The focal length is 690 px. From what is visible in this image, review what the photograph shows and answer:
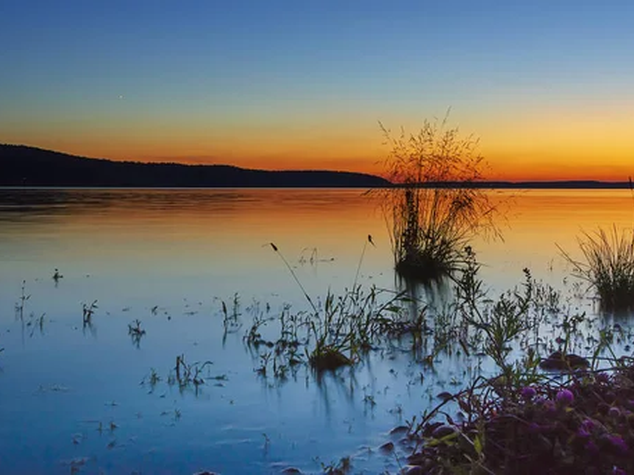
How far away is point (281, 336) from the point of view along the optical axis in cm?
857

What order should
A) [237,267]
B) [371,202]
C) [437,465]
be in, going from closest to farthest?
[437,465] → [237,267] → [371,202]

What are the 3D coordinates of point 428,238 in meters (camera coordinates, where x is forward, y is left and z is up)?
(14.34, -2.31, -0.01)

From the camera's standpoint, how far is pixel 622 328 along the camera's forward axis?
8.95 meters

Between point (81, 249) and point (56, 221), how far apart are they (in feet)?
40.8

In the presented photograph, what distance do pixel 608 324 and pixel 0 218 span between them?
29597 mm

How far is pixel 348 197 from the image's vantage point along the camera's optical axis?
76601 mm

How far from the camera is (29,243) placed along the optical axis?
67.8ft

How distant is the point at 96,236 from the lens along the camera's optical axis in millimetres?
23068

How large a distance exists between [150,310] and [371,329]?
3.76 meters

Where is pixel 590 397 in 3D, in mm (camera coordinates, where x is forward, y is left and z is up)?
(4298, -1688, -993)

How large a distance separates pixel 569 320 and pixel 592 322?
300mm

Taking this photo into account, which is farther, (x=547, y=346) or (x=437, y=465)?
(x=547, y=346)

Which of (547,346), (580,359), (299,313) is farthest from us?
(299,313)

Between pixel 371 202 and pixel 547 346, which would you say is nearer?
pixel 547 346

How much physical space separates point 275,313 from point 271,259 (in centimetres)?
725

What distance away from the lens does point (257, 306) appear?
10.9 meters

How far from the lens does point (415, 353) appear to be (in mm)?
7820

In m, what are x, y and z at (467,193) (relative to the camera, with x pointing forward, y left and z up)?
(14.45, -3.14, 0.91)

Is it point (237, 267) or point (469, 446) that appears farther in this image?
point (237, 267)

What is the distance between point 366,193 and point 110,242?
9762 mm

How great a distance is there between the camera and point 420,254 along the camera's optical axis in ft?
47.1

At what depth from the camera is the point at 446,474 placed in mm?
3875
